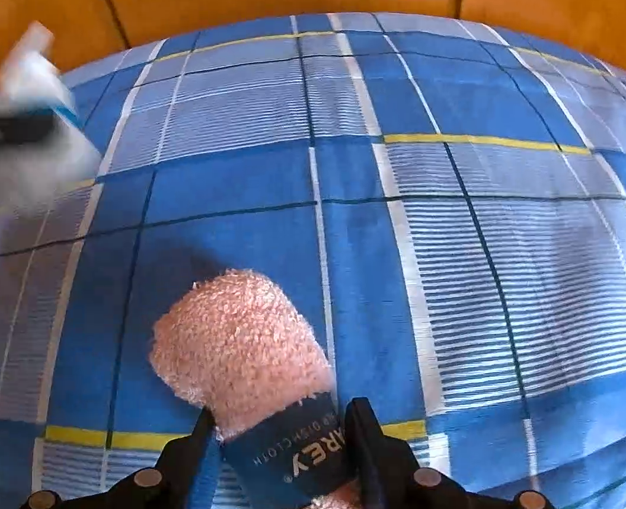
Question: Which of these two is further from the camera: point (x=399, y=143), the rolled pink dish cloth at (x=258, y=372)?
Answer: point (x=399, y=143)

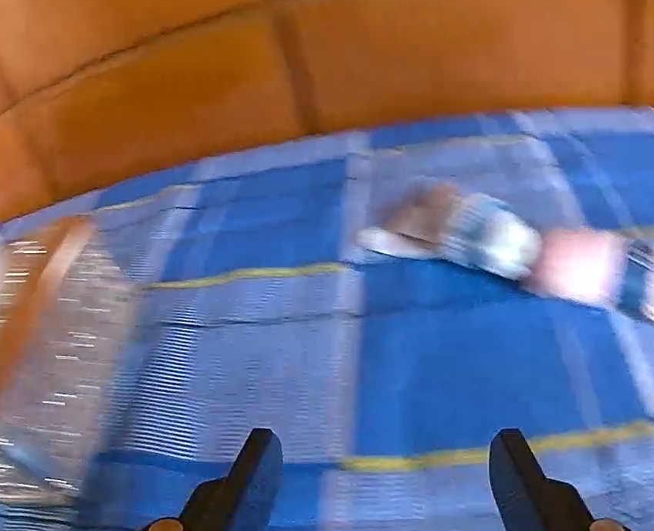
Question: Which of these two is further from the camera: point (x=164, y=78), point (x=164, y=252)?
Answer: point (x=164, y=78)

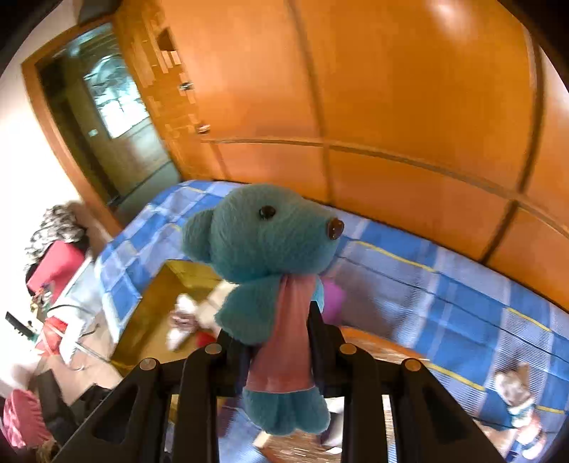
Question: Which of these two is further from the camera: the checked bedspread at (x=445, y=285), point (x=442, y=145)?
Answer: the checked bedspread at (x=445, y=285)

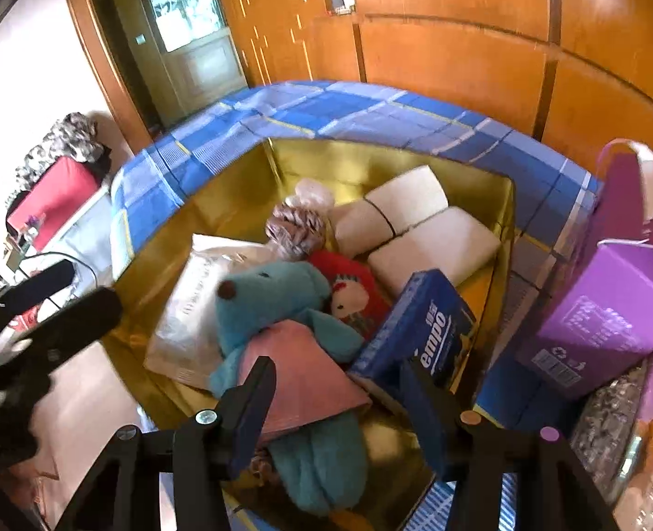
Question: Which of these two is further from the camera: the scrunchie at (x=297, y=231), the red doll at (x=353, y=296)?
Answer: the scrunchie

